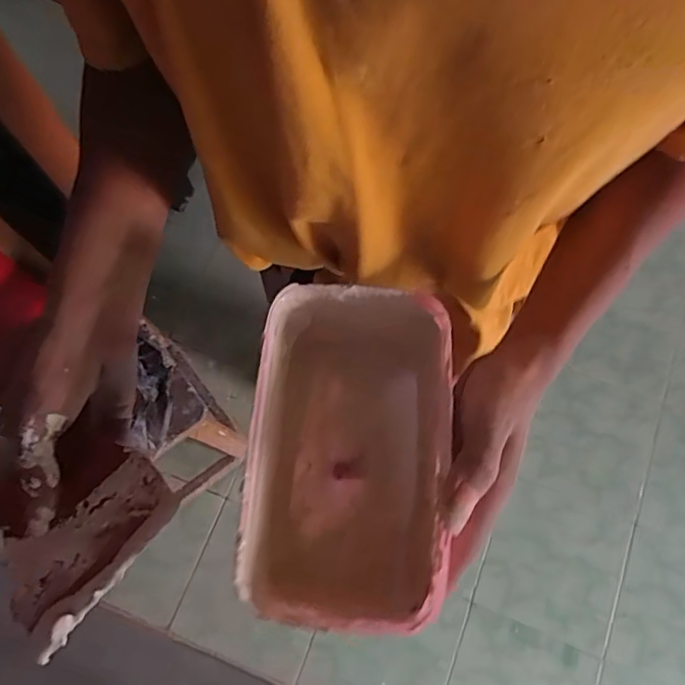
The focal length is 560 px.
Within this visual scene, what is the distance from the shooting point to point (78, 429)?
353 millimetres

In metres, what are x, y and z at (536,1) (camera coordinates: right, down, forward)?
(0.066, -0.116, 0.191)

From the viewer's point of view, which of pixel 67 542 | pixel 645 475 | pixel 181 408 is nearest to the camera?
pixel 67 542

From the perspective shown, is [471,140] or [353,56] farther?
[471,140]

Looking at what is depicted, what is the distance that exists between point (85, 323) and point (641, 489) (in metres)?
1.305

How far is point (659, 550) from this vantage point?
1.237 m

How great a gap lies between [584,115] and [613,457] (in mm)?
1216

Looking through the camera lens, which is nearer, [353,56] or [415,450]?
[353,56]

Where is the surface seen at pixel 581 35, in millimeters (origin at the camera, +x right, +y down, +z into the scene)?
(85, -109, 199)

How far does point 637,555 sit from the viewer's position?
4.079 feet

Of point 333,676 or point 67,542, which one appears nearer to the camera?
point 67,542

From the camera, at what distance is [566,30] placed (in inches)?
7.78

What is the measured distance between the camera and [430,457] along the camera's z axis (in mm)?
360

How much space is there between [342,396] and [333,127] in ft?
0.615

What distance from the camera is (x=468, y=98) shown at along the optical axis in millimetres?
235

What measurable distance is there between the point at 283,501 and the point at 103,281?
18.3 centimetres

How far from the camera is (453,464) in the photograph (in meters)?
0.298

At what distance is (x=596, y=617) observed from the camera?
1.205 meters

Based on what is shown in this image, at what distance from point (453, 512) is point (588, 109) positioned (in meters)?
0.195

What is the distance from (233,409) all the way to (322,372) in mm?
986

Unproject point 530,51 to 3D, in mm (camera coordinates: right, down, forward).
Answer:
(70, -107, 206)

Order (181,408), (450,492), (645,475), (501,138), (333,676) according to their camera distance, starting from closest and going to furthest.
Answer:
(501,138) < (450,492) < (181,408) < (333,676) < (645,475)

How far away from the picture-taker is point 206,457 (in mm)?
1193
